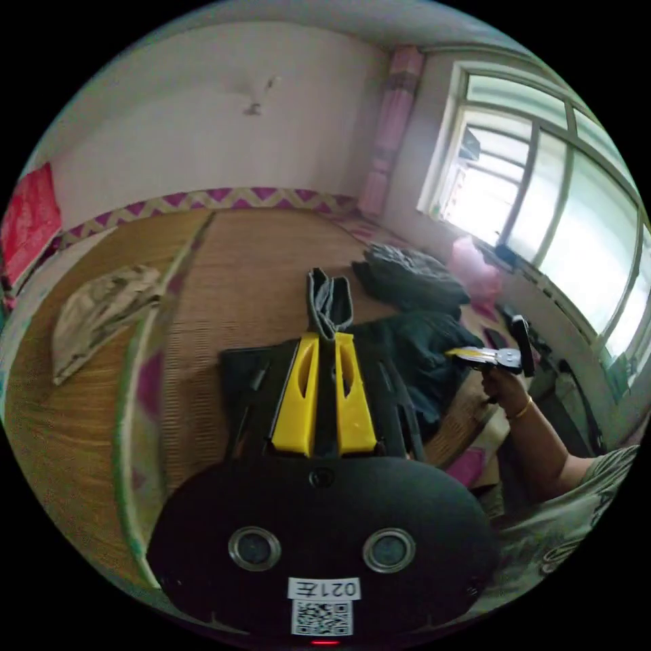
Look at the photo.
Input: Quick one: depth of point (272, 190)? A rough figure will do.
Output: 170 centimeters
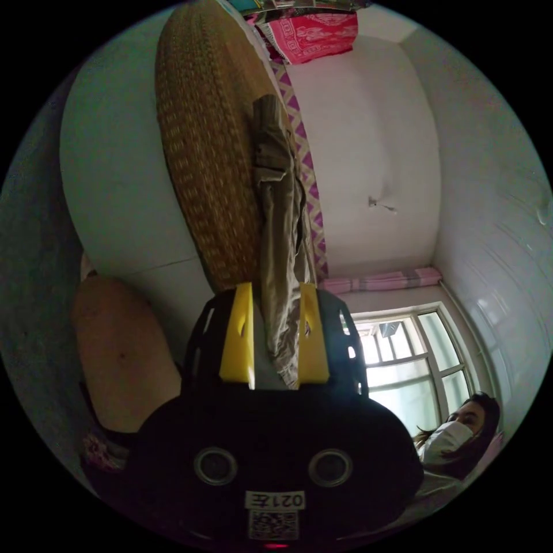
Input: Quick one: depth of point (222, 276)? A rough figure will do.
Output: 45 centimeters
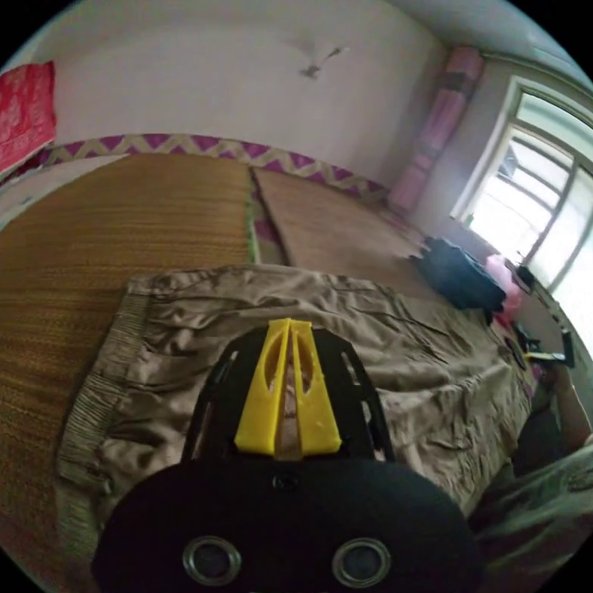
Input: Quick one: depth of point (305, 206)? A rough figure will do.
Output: 112 centimeters
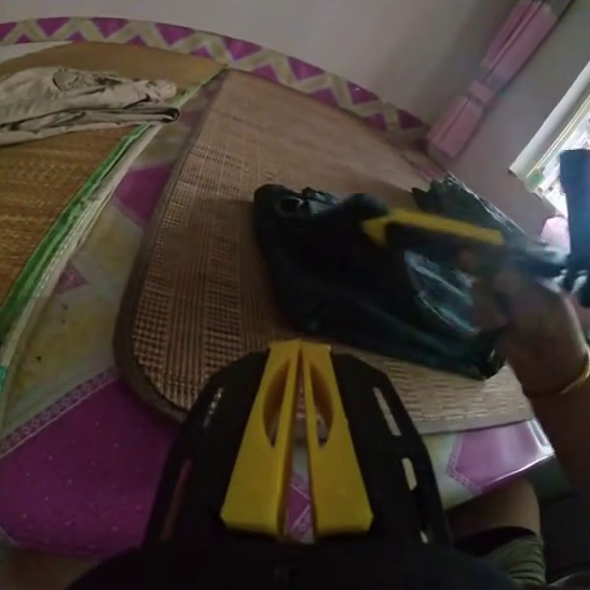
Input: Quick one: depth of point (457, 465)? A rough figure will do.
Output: 34 centimeters
